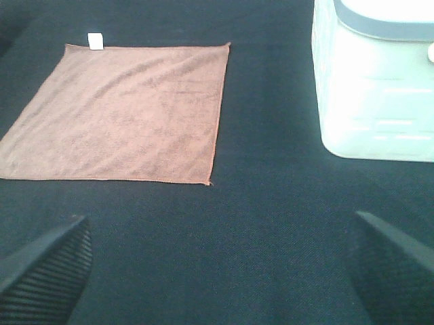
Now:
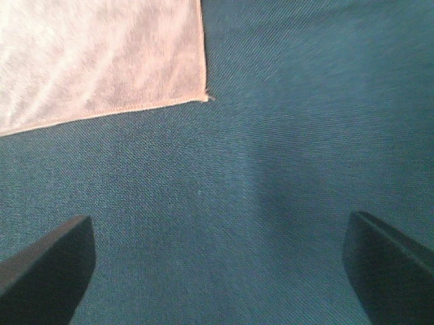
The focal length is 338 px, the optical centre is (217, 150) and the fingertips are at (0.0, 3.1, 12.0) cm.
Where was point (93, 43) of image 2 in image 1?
[148, 143]
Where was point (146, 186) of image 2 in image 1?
[156, 226]
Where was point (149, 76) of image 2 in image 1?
[177, 166]
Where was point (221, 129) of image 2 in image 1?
[213, 201]
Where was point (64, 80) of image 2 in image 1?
[122, 158]
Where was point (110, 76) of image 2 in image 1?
[153, 161]
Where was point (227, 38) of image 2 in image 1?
[227, 158]
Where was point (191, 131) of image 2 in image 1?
[194, 199]
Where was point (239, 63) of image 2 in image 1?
[231, 171]
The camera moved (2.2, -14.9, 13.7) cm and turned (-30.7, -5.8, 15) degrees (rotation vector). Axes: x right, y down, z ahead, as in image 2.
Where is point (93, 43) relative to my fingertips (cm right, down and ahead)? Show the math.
Match in image 1: (148, 143)
Lens distortion: small
With the camera's turn undone = (148, 143) rotated by (30.7, 5.8, -15) degrees = (150, -38)
Parallax in y = -38 − 43 = -81 px
Pixels from centre = -38 − 150 = -188 px
Depth = (focal length × move down − pixels from centre × move ahead) ÷ parallax = (338 × (-14.9) − (-188) × 13.7) ÷ (-81) = (-5036.2 − (-2575.6)) ÷ (-81) = -2460.6 ÷ (-81) = 30.4 cm
Right of the camera ≈ -11.0 cm
Down from the camera ≈ -9.5 cm
Offset = (right, down, depth) − fingertips = (-11.0, -9.5, 30.4) − (0.0, 3.1, 12.0) = (-11.0, -12.6, 18.4) cm
Between the fingers? no
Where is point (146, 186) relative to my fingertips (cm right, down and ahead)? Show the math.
Match in image 1: (156, 226)
Lens distortion: small
With the camera's turn undone = (156, 226) rotated by (30.7, 5.8, -15) degrees = (188, 51)
Parallax in y = 51 − 186 = -135 px
Pixels from centre = 51 − 150 = -99 px
Depth = (focal length × move down − pixels from centre × move ahead) ÷ parallax = (338 × (-14.9) − (-99) × 13.7) ÷ (-135) = (-5036.2 − (-1356.3)) ÷ (-135) = -3679.9 ÷ (-135) = 27.3 cm
Right of the camera = (x − centre x) × depth ÷ focal length = (146 − 217) × 27.3 ÷ 338 = -5.7 cm
Down from the camera = (y − centre y) × depth ÷ focal length = (186 − 150) × 27.3 ÷ 338 = 2.9 cm
Offset = (right, down, depth) − fingertips = (-5.7, 2.9, 27.3) − (0.0, 3.1, 12.0) = (-5.7, -0.2, 15.3) cm
Between the fingers? no
